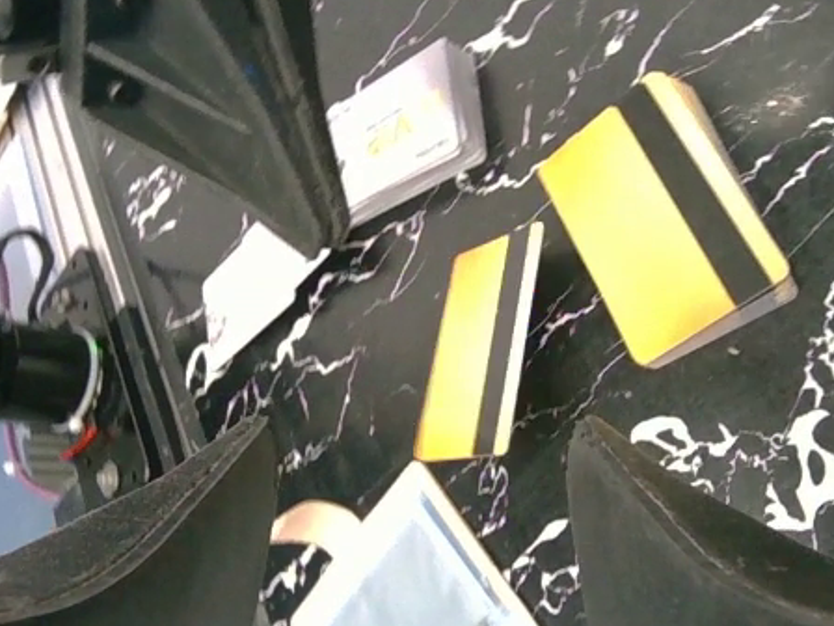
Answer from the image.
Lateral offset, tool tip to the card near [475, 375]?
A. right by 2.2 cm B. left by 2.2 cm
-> A.
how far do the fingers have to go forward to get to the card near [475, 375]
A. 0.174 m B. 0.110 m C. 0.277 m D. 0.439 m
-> B.
